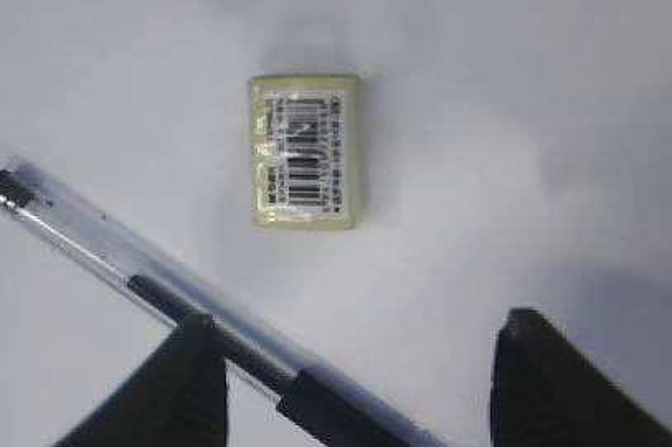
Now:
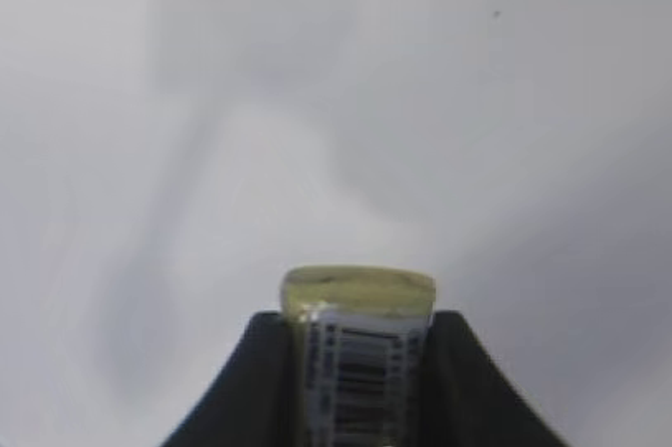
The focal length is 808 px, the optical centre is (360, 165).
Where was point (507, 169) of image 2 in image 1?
out of view
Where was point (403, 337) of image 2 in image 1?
moved
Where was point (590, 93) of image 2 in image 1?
out of view
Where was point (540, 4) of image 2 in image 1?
out of view
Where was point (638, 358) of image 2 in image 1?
out of view
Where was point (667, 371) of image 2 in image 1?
out of view
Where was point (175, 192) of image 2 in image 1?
out of view
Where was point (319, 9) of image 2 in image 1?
out of view
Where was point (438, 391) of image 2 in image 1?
on the gripper
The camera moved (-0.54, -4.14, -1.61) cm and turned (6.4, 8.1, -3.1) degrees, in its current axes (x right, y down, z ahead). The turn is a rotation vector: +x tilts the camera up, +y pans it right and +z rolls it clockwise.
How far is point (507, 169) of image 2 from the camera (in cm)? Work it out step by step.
Match in image 1: out of view, so can't triangulate
Depth ~ 18.1 cm
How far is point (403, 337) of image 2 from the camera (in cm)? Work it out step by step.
Match in image 1: it moved, so can't triangulate
Depth ~ 10.5 cm
